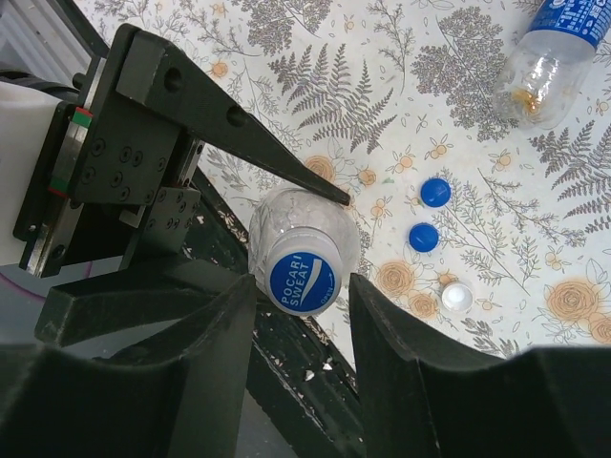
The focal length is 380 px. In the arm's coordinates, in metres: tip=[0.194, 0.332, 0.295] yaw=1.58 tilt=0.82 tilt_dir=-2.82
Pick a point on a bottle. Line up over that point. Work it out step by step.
Bottle: at (304, 250)
Going straight down, the gripper lands at: (302, 281)
Offset right in the picture ≈ 0.003 m
Offset up in the picture ≈ 0.014 m
Picture right, in the arm's axes = (cos(yaw), sin(yaw)) = (cos(1.58), sin(1.58)) = (-0.009, 1.000)
Picture up, in the arm's axes = (-sin(yaw), cos(yaw)) = (-1.000, -0.009)
Move = offset right × picture right + offset up × picture up = 0.003 × (-0.009, 1.000) + 0.014 × (-1.000, -0.009) = (-0.014, 0.003) m
New position = tip + move = (0.194, 0.332) + (-0.014, 0.003) = (0.180, 0.335) m
Length of the move = √((-0.014)² + 0.003²) = 0.014 m
Lined up before moving (within 0.02 m)? 0.014 < 0.02, so yes
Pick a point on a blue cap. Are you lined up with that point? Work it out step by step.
Blue cap: at (435, 193)
Going straight down, the gripper lands at: (302, 281)
Offset right in the picture ≈ 0.050 m
Offset up in the picture ≈ 0.035 m
Picture right, in the arm's axes = (cos(yaw), sin(yaw)) = (cos(1.58), sin(1.58)) = (-0.009, 1.000)
Picture up, in the arm's axes = (-sin(yaw), cos(yaw)) = (-1.000, -0.009)
Move = offset right × picture right + offset up × picture up = 0.050 × (-0.009, 1.000) + 0.035 × (-1.000, -0.009) = (-0.035, 0.050) m
New position = tip + move = (0.194, 0.332) + (-0.035, 0.050) = (0.159, 0.382) m
Length of the move = √((-0.035)² + 0.050²) = 0.061 m
Lined up (within 0.02 m)? 0.061 ≥ 0.02, so no
